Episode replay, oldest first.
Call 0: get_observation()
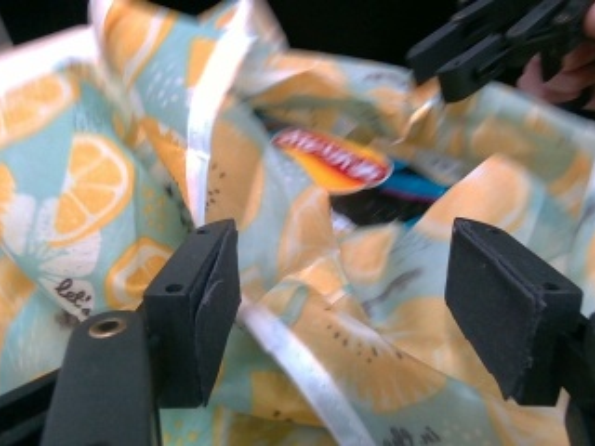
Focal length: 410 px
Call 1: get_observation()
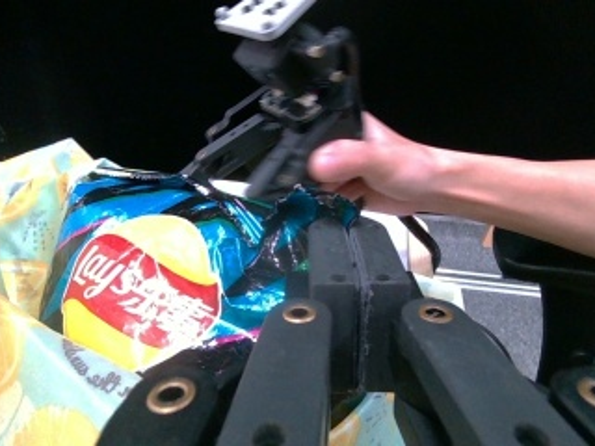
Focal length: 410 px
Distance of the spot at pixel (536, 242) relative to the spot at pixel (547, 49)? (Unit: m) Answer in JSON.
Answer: {"estimate_m": 1.041}
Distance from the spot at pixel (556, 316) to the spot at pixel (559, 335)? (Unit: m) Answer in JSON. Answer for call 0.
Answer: {"estimate_m": 0.004}
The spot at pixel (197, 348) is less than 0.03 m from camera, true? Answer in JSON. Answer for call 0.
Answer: {"estimate": false}
